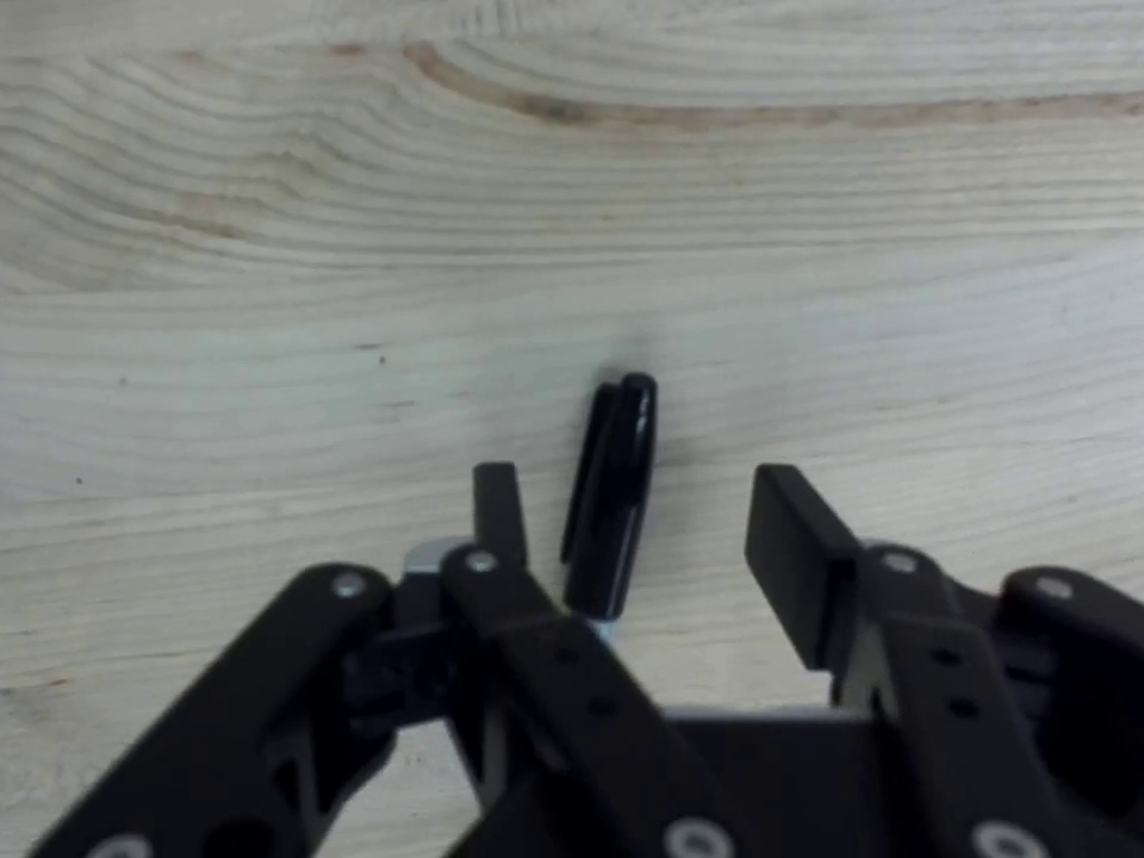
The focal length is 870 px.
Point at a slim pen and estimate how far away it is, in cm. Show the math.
Location: (620, 501)
Edges: (574, 487), (646, 502)
Span in the image = √((646 - 574)² + (502 - 487)²) = 74 px
Actual span ≈ 1.5 cm
Distance from the camera = focal length · actual span / span in the image = 870 · 1.5 / 74 = 17.6 cm
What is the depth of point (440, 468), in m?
0.180
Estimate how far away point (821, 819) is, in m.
0.082
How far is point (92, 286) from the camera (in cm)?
16.8
